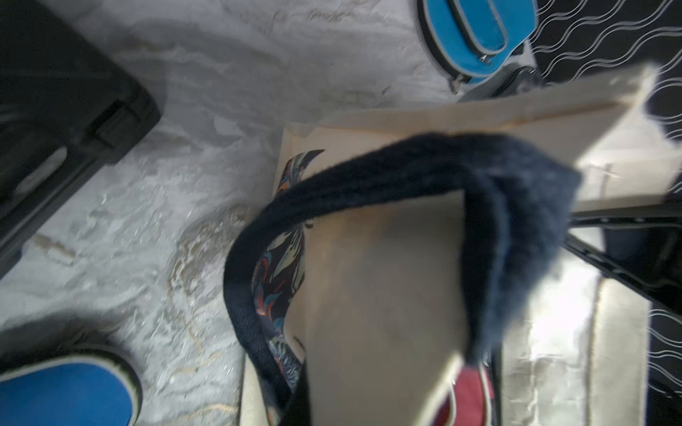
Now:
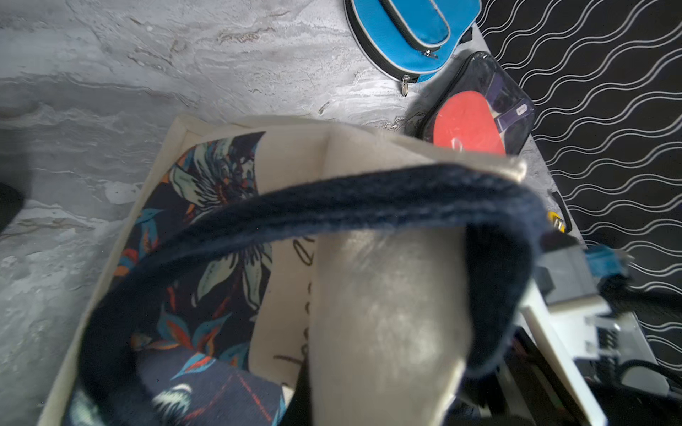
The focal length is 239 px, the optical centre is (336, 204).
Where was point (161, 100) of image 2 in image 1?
[261, 58]
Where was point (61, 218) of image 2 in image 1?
[181, 137]
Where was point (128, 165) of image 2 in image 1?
[232, 106]
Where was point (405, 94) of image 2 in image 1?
[456, 92]
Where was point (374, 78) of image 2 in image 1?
[431, 73]
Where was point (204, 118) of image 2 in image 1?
[291, 79]
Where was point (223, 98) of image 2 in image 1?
[308, 66]
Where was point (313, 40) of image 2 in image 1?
[385, 30]
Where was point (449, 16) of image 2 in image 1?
[507, 28]
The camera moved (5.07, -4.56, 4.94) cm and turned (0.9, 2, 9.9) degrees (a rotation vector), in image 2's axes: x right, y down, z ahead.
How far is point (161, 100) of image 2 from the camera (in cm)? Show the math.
In image 1: (261, 58)
Lens distortion: small, but non-square pixels can throw off triangulation
Depth ≈ 24.9 cm
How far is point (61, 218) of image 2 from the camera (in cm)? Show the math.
In image 1: (181, 137)
Lens distortion: small
With the camera's turn undone = (181, 137) rotated by (-0.9, -2, -9.9) degrees = (160, 168)
Parallax in x = 160 − 61 = 99 px
Pixels from centre = 160 − 336 = -176 px
Depth = (focal length × move right − pixels from centre × move ahead) ÷ parallax = (239 × 5.07 − (-176) × 4.94) ÷ 99 = (1211.73 − (-869.44)) ÷ 99 = 2081.17 ÷ 99 = 21.0 cm
